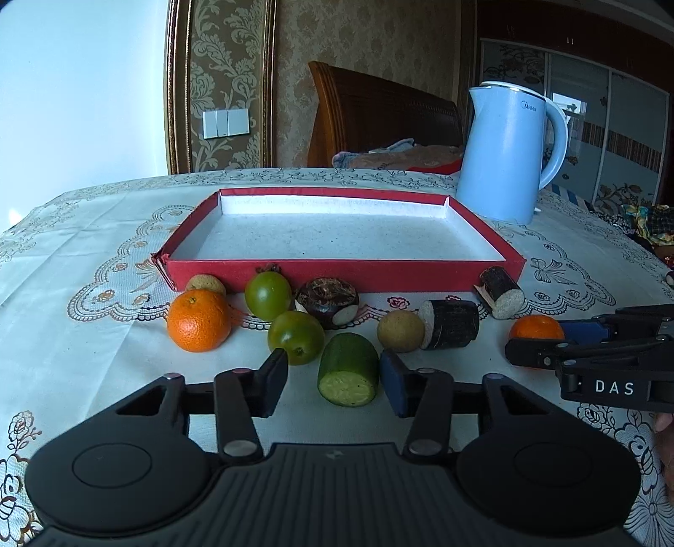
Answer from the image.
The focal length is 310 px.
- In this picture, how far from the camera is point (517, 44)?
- 92 inches
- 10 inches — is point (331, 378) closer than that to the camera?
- Yes
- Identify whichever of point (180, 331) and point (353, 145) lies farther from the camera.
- Point (353, 145)
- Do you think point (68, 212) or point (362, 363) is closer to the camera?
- Point (362, 363)
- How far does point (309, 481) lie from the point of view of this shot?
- 2 inches
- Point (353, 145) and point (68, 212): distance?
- 45 inches
